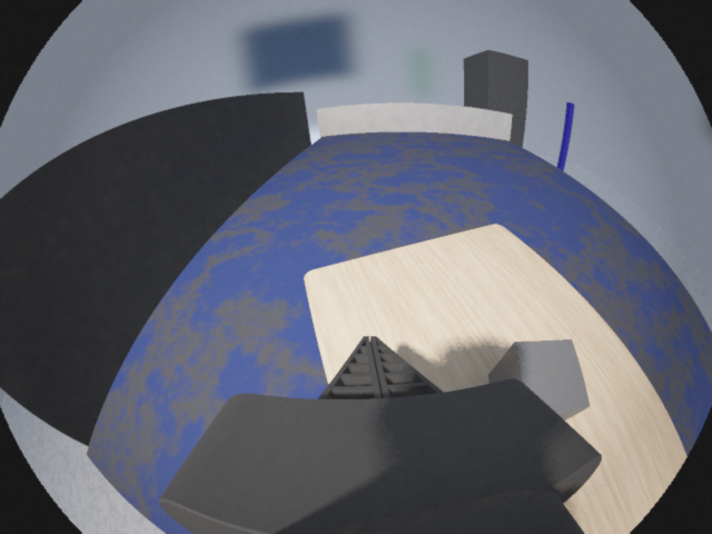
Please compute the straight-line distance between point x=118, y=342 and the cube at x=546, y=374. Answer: Roughly 508 millimetres.
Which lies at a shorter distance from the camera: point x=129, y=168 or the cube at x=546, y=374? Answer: The cube at x=546, y=374.
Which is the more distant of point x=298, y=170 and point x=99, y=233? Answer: Point x=298, y=170.
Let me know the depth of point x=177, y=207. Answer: Roughly 366 millimetres.
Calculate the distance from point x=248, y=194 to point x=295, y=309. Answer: Roughly 532 millimetres.
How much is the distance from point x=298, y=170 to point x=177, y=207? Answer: Roughly 369 millimetres.
